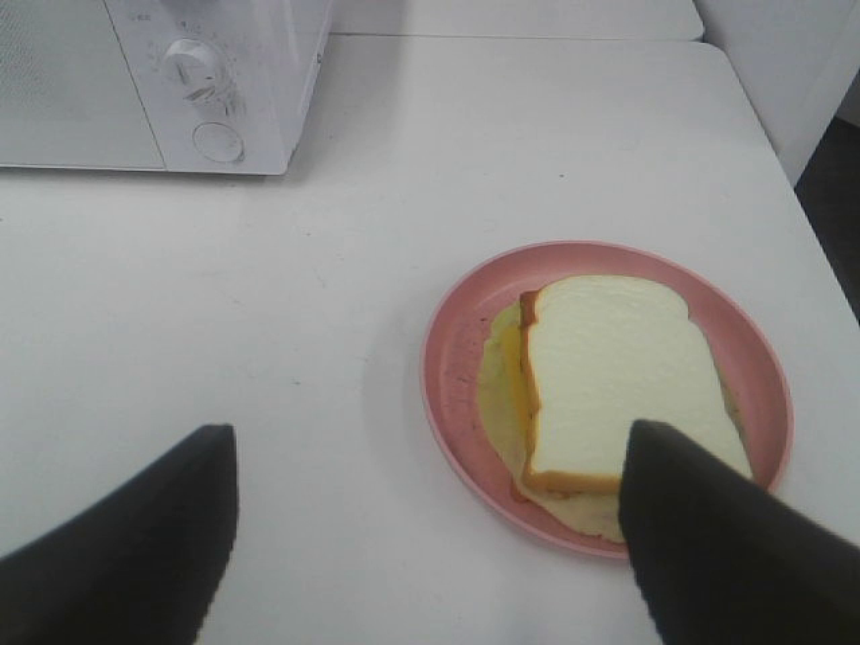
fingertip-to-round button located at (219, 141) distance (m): 0.433
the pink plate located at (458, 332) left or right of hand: right
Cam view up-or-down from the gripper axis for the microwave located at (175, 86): up
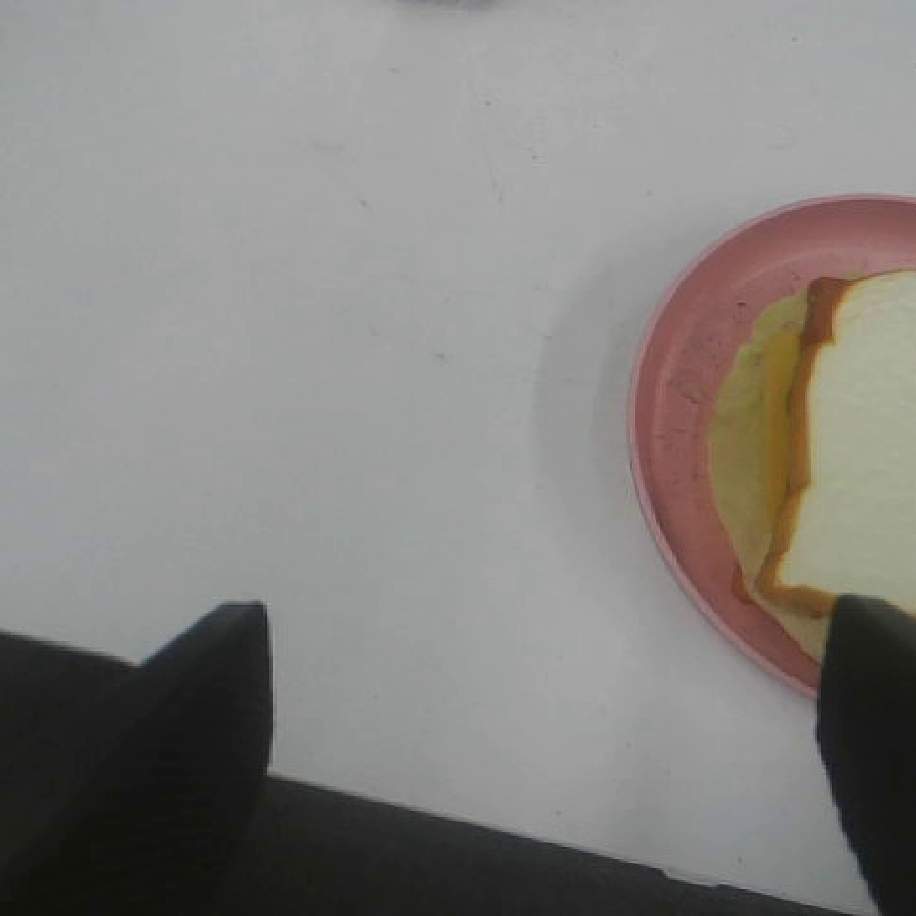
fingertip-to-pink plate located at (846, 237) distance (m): 0.322
